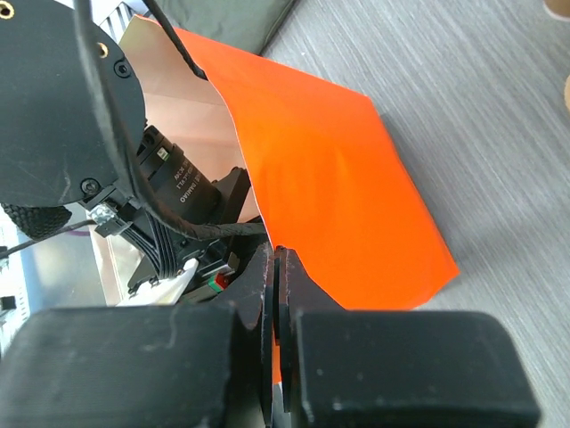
Question: Relative to the camera, is point (x=289, y=253) nearer than point (x=223, y=281)?
Answer: Yes.

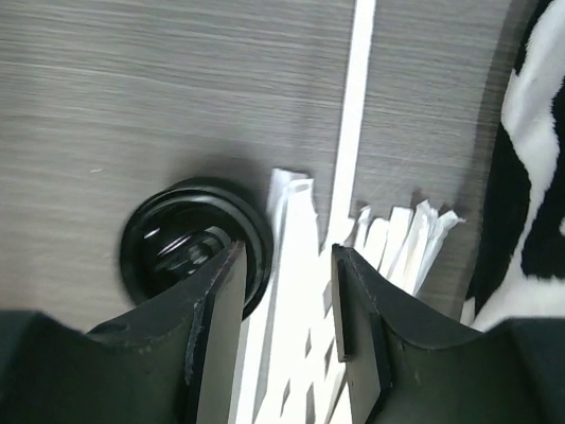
Question: Relative to the camera, is point (x=78, y=37) nearer than point (x=561, y=301)?
Answer: No.

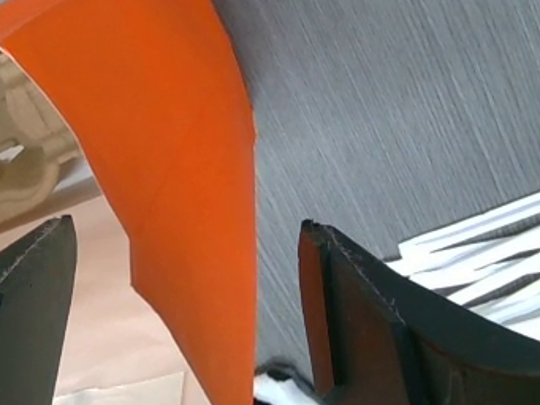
Question: Relative to the camera, is point (x=439, y=181) nearer than point (x=0, y=347)?
Answer: No.

